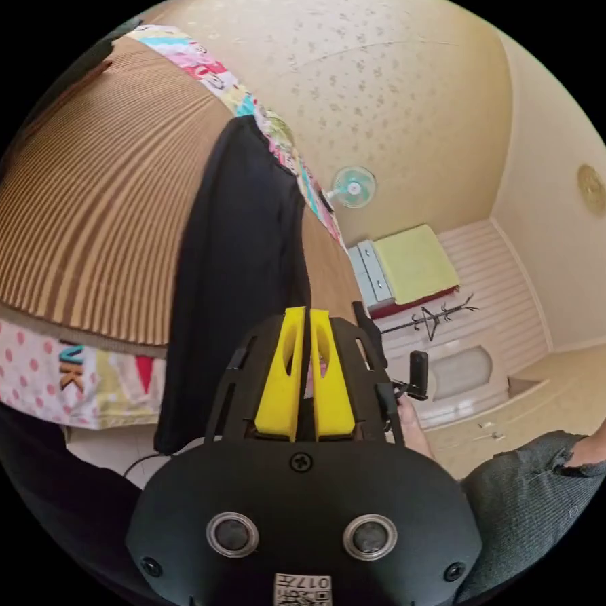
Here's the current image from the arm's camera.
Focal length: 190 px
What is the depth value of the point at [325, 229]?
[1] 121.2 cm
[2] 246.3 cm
[1]
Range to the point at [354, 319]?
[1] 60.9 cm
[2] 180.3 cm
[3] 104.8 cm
[3]
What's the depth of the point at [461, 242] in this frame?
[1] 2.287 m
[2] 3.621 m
[1]
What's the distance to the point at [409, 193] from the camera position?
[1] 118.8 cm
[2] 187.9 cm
[2]
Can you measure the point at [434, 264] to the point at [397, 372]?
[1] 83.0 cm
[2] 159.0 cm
[2]
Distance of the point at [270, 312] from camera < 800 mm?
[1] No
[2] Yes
[2]
